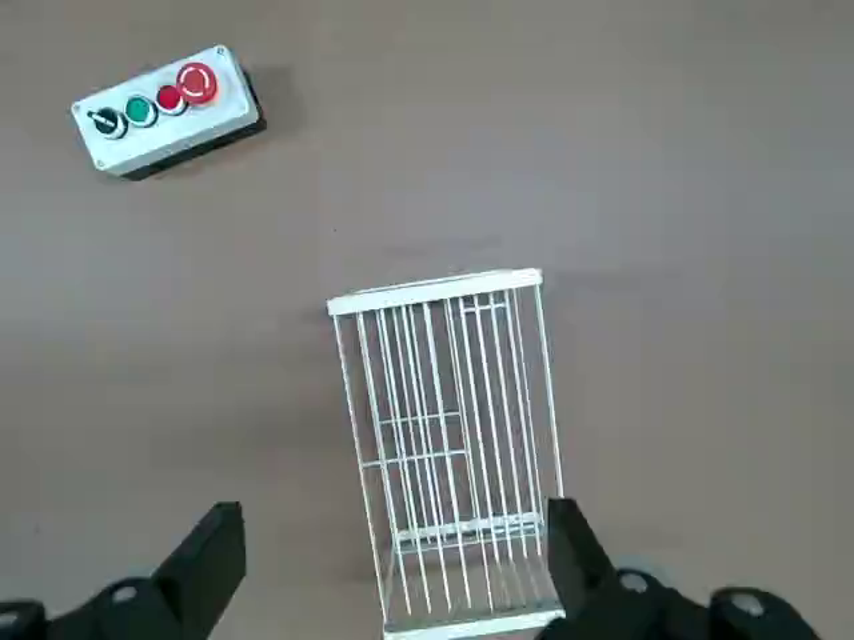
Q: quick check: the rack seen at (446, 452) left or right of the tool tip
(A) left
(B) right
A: B
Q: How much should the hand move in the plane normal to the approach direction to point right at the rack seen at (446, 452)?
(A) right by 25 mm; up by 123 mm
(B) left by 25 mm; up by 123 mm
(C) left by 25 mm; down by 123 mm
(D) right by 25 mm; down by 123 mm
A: D
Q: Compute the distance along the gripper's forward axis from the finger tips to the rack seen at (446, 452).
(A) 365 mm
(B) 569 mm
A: A
